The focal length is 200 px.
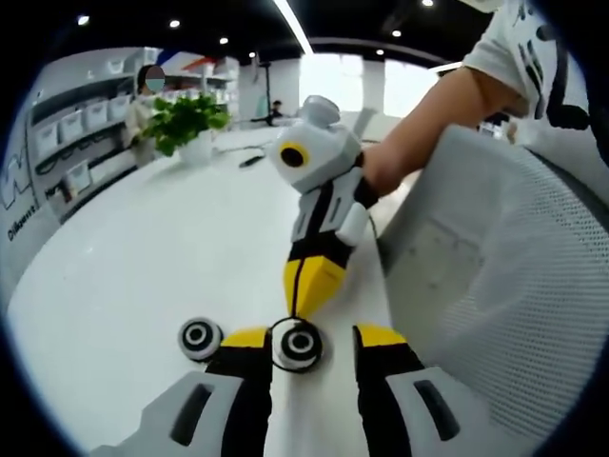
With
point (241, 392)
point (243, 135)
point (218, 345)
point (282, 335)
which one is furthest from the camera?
point (243, 135)

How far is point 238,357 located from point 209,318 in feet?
0.41

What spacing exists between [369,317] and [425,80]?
568.0cm

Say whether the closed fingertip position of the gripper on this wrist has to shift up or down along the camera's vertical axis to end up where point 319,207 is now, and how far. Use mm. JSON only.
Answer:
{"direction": "up", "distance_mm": 85}

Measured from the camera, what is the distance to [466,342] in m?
0.12

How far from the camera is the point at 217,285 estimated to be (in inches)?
8.23

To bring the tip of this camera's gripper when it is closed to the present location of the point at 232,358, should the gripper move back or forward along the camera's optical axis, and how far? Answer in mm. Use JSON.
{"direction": "back", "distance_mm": 44}

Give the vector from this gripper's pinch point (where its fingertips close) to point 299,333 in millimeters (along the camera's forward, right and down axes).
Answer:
(32, -12, 21)

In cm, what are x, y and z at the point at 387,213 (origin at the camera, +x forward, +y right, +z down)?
(35.3, 14.4, -3.7)

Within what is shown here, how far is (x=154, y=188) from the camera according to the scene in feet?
1.63

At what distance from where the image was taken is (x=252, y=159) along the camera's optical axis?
0.61 meters

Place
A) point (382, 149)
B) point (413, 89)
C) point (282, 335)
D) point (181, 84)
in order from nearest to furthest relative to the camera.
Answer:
point (282, 335), point (382, 149), point (181, 84), point (413, 89)

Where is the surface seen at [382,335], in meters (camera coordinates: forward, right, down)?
(0.087, 0.036, 0.050)

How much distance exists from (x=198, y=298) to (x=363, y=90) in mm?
5176

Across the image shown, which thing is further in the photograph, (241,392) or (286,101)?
(286,101)

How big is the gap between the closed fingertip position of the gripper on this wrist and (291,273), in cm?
6.0

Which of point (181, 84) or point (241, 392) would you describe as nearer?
point (241, 392)

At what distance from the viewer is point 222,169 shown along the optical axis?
0.57 metres

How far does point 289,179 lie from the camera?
20.2 centimetres

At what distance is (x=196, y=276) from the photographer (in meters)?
0.22

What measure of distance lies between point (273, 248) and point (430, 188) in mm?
216

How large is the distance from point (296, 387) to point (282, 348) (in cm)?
3.5

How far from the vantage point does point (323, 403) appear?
0.11 meters

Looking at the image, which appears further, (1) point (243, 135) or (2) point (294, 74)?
(2) point (294, 74)

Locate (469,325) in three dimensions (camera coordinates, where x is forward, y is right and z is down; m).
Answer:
(0.126, 0.145, 0.083)

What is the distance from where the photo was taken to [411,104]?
3.73 m

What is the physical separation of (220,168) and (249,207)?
335 mm
